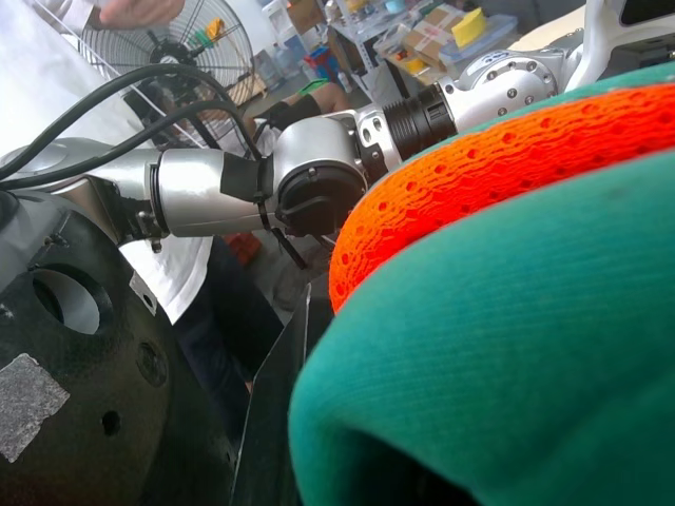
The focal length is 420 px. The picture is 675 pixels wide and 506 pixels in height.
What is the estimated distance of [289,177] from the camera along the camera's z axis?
270mm

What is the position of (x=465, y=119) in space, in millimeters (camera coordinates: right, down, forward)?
(89, -88, 273)

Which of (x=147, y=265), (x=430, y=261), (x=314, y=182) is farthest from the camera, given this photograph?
(x=147, y=265)

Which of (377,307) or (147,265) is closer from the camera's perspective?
(377,307)

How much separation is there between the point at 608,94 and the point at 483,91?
0.23 metres

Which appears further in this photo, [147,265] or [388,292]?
[147,265]

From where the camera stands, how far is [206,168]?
0.29 metres

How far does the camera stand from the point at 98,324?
181 mm

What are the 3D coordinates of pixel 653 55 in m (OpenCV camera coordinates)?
(0.158, -0.097, 0.201)

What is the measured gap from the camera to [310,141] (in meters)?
0.28

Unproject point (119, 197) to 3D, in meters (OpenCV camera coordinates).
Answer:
(-0.143, -0.037, 0.279)

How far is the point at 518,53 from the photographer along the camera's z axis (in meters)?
0.27

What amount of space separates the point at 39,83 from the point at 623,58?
1.914 feet

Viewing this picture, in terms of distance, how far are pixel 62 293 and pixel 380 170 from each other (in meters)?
0.20

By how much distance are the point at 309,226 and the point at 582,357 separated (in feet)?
0.80

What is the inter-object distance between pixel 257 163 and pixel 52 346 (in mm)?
183

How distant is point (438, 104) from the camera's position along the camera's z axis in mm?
277

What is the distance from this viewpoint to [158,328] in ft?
0.73

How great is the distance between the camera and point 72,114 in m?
0.23

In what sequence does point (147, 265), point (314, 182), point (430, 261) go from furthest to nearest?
point (147, 265), point (314, 182), point (430, 261)

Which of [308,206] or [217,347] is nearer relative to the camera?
[308,206]

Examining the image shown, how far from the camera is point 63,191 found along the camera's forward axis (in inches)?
9.51

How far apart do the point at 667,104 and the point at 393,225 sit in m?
0.04
